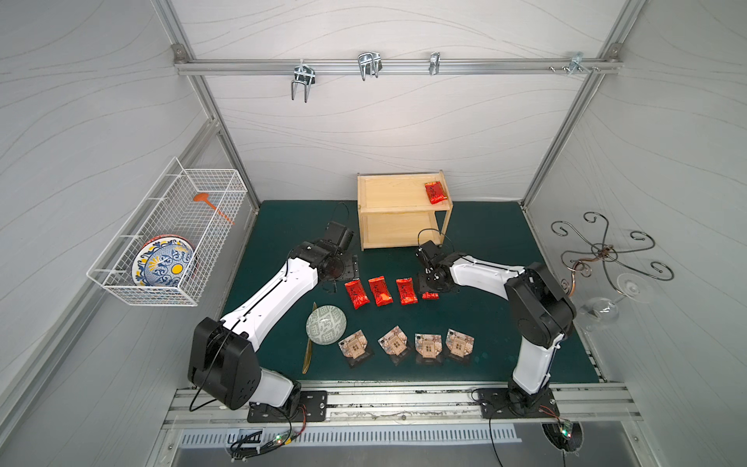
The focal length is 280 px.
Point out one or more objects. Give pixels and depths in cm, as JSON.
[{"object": "metal scroll glass holder", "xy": [594, 229], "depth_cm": 72.9}, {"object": "metal loop hook", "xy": [371, 60], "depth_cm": 77.8}, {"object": "small metal hook", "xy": [434, 67], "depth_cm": 79.6}, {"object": "wine glass", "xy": [595, 313], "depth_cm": 72.1}, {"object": "green patterned bowl", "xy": [325, 325], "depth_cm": 88.3}, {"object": "metal clamp hook", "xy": [576, 64], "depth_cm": 78.0}]
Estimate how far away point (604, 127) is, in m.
0.849
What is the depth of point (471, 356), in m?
0.828
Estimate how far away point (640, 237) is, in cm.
70.2
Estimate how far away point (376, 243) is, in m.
1.070
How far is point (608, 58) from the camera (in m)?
0.792
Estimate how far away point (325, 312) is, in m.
0.885
